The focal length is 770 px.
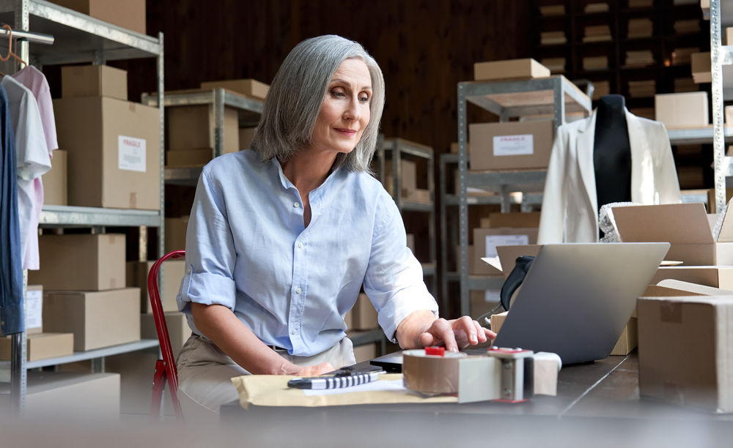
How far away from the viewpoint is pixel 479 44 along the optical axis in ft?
22.9

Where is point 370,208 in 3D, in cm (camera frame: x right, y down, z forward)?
(1, -3, 149)

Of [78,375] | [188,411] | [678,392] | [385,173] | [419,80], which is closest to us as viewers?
[678,392]

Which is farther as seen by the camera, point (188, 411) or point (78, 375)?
point (78, 375)

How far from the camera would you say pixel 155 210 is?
369 centimetres

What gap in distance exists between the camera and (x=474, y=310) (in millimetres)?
3920

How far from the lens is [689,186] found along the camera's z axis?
6234 millimetres

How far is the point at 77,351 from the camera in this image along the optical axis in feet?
10.9

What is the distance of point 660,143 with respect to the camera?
315 centimetres

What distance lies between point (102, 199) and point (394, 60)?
4.33 metres

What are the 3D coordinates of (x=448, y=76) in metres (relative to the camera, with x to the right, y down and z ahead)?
(0.75, -1.35, 7.04)

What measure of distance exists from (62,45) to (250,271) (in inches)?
108

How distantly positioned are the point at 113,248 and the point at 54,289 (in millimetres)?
308

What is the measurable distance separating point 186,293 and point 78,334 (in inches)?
86.3

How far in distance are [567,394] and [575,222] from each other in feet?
8.42

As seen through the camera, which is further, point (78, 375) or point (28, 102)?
point (78, 375)

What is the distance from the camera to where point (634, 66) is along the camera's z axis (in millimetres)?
6609

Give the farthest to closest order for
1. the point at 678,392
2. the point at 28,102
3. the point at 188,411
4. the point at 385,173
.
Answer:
the point at 385,173, the point at 28,102, the point at 188,411, the point at 678,392

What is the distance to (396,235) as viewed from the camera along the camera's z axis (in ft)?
4.99

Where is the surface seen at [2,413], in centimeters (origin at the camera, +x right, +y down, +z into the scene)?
(-14, 7, 30)

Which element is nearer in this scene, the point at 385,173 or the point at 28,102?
the point at 28,102

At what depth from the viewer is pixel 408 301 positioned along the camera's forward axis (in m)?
1.42

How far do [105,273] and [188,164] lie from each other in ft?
2.97
